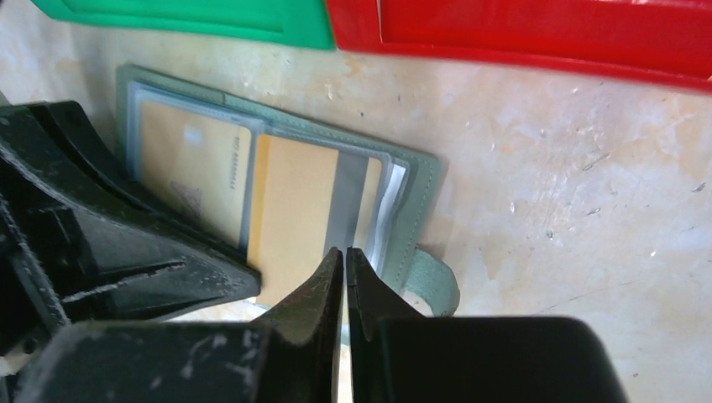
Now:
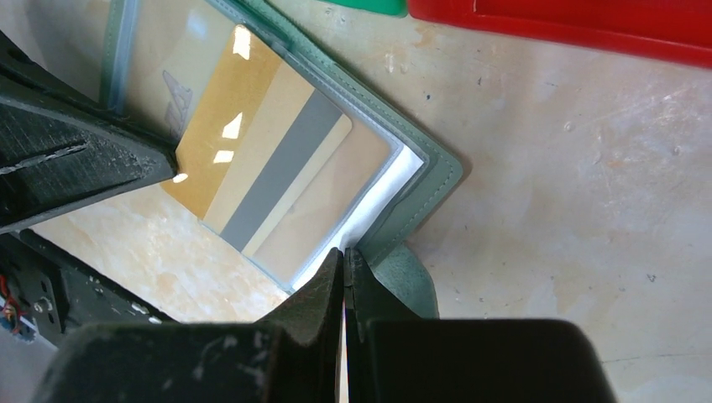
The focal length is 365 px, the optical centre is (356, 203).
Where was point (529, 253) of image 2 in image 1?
[458, 231]
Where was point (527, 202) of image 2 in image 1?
[450, 189]
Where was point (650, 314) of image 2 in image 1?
[555, 265]
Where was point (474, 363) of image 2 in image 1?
on the gripper
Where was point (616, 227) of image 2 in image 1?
[517, 198]
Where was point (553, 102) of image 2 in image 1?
[454, 107]
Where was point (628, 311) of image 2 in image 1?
[540, 266]
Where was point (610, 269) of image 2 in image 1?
[520, 233]
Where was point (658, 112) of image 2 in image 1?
[526, 108]
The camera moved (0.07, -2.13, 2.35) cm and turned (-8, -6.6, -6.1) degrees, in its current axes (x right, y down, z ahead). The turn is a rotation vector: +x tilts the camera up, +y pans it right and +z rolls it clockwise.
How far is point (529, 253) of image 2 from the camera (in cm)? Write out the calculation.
Same point in image 1: (458, 231)
Lens distortion: small
Without the rotation = (458, 231) rotated by (8, 6.6, 6.1) degrees = (504, 193)
Shift in y = 193 − 253 = -60 px
Pixels from centre = 193 − 203 = -10 px
Depth = (focal length × move down − pixels from centre × move ahead) / shift = (365 × (-2.13) − (-10) × 2.35) / (-60) = (-777.45 − (-23.5)) / (-60) = -753.95 / (-60) = 12.6 cm
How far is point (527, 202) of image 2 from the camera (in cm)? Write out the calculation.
Same point in image 1: (450, 189)
Lens distortion: small
Without the rotation = (450, 189) rotated by (8, 6.6, 6.1) degrees = (502, 149)
Shift in y = 149 − 202 = -53 px
Pixels from centre = 149 − 203 = -54 px
Depth = (focal length × move down − pixels from centre × move ahead) / shift = (365 × (-2.13) − (-54) × 2.35) / (-53) = (-777.45 − (-126.9)) / (-53) = -650.55 / (-53) = 12.3 cm
